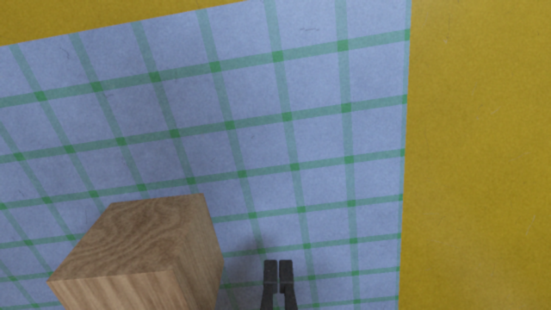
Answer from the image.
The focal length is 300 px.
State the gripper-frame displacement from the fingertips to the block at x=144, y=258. 63mm left / 13mm up / 8mm back.
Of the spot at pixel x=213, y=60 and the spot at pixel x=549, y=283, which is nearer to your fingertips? The spot at pixel x=213, y=60.
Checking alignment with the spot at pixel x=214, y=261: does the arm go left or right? Left.
